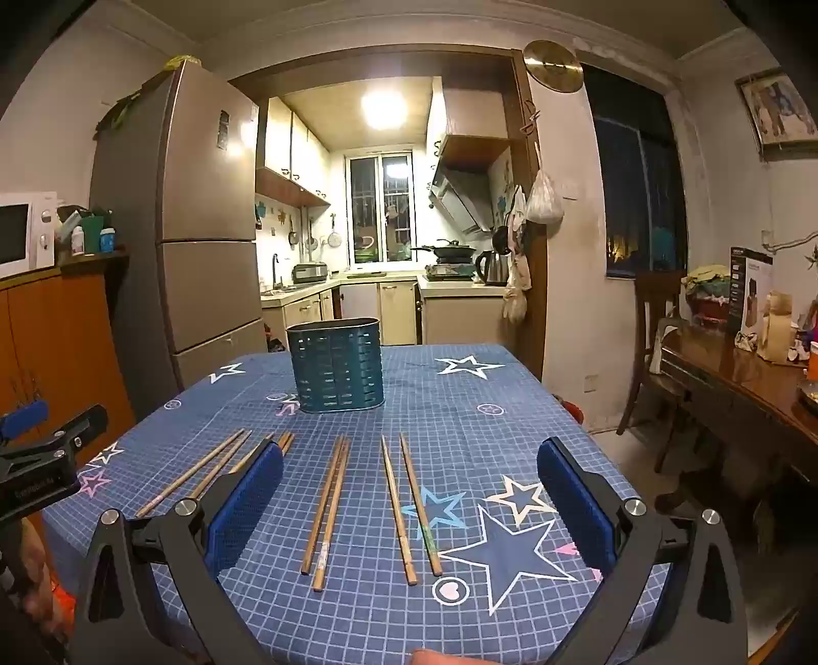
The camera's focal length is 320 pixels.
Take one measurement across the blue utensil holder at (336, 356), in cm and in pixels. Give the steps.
Physical size ~ 14.4 cm
Edges: (293, 368), (380, 362)
Size in the image = sqrt((380 - 293)**2 + (368 - 362)**2) = 87 px
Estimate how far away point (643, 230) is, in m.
1.34
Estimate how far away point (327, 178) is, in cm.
300.8
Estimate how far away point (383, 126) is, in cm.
250.9
